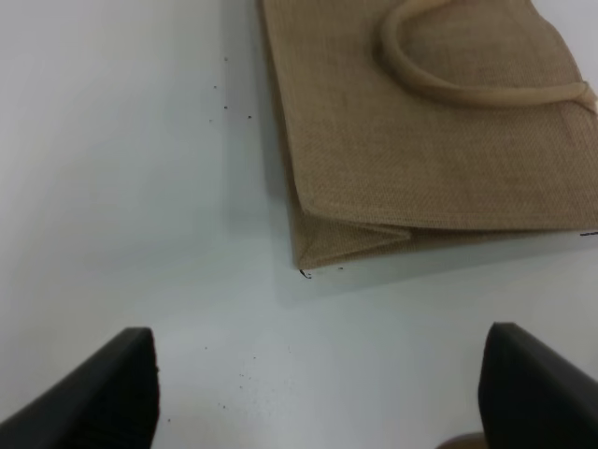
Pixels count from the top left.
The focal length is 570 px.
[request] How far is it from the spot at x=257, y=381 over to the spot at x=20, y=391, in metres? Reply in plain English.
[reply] Looks like 0.153 m.
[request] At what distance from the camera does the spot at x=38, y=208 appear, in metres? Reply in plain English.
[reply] Roughly 0.444 m.
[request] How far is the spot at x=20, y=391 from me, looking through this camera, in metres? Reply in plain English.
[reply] Depth: 0.375 m.
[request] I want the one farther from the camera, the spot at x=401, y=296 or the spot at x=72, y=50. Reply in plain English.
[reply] Farther: the spot at x=72, y=50
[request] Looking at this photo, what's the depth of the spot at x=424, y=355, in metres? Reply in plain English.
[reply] 0.387 m, roughly.
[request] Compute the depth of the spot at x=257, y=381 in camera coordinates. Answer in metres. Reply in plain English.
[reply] Roughly 0.378 m.
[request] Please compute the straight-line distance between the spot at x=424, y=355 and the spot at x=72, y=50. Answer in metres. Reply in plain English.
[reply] Best guess: 0.404 m.
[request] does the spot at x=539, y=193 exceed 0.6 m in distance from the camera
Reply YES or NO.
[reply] NO
